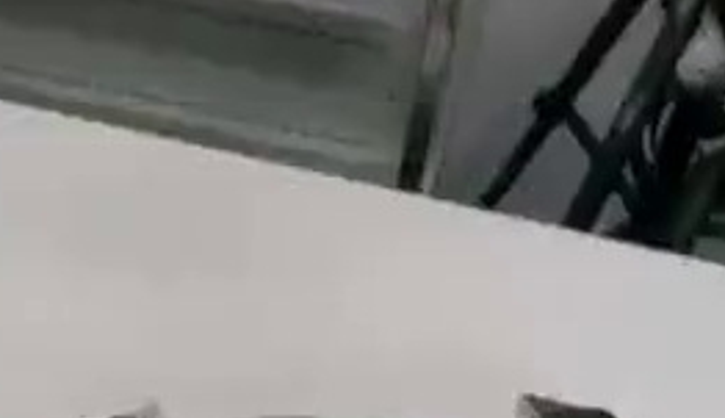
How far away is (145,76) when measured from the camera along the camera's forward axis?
3.766 feet

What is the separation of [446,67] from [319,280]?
0.365 meters

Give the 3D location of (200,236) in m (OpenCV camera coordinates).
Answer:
(-0.053, 0.009, 0.299)

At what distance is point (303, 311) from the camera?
0.908 feet

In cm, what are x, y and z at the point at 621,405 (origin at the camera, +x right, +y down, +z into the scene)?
(7.3, 5.6, 26.3)

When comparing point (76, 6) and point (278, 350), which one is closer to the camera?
point (278, 350)

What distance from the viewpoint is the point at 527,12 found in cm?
110.4

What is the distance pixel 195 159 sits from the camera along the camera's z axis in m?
0.335

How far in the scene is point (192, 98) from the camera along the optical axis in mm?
1152

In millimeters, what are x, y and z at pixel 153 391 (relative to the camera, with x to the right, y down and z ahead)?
(-56, 49, 243)

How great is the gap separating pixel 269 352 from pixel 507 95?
921 mm

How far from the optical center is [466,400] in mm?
256

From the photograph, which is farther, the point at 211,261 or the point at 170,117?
the point at 170,117

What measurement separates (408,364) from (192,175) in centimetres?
11.1

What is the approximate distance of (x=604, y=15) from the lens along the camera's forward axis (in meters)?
0.981

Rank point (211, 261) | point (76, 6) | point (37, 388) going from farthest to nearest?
point (76, 6), point (211, 261), point (37, 388)

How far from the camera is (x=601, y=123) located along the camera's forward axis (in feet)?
3.531

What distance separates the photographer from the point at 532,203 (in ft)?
4.089

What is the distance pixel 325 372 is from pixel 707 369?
117 millimetres

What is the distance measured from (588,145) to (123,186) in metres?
0.841

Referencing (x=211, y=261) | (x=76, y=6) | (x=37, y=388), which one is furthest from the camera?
(x=76, y=6)

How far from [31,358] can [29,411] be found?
0.063 feet
